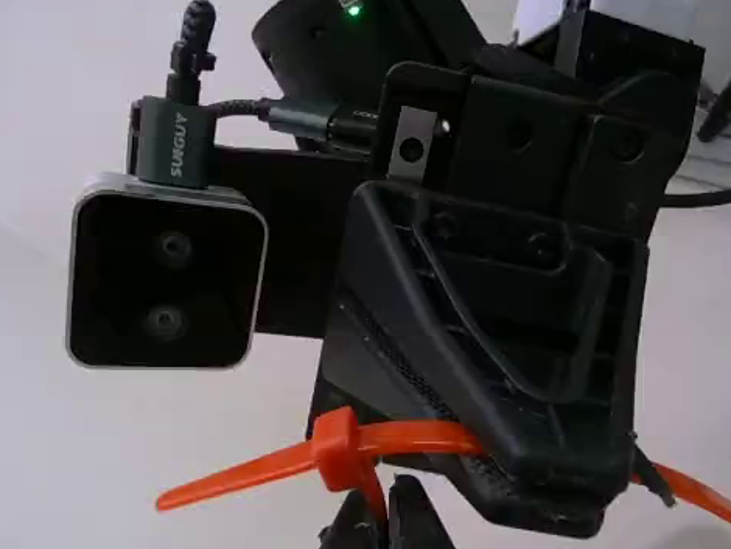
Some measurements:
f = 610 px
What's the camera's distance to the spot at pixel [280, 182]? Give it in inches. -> 5.9 inches
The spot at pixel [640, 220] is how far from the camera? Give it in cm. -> 13.1 centimetres
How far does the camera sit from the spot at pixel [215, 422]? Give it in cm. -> 87.6 centimetres
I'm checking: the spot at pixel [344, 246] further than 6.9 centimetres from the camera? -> yes
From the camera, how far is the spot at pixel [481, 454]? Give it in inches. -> 3.0 inches
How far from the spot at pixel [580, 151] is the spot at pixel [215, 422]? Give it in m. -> 0.825 metres
